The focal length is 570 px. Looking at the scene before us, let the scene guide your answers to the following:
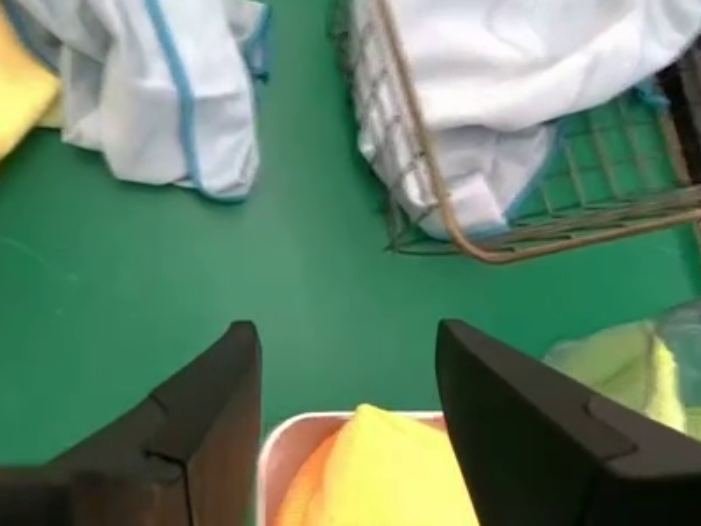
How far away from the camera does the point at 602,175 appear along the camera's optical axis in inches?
16.87

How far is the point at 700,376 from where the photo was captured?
1.367 ft

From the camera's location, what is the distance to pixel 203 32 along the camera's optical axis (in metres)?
0.316

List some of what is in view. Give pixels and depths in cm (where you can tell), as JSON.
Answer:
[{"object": "orange towel", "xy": [373, 493], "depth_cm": 24.5}, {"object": "white tray", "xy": [280, 432], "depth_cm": 25.5}, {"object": "copper mesh basket", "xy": [556, 212]}]

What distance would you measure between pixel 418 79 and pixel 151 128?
164 millimetres

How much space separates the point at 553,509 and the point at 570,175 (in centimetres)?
38.7

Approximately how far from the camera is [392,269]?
1.224 ft

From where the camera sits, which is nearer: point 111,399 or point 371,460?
point 371,460

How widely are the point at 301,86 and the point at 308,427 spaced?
228mm

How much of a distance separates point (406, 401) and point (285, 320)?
90 millimetres

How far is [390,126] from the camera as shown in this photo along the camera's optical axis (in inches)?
13.66

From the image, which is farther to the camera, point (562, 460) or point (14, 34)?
point (14, 34)

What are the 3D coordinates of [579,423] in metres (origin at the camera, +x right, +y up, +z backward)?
(0.026, -0.019, -0.069)

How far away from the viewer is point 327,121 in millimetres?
381

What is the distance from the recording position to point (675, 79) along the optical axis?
1.460 ft

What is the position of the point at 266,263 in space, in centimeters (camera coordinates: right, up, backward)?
(-5.3, 0.0, -35.2)

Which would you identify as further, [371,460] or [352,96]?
[352,96]

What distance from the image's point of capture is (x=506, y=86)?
356 mm
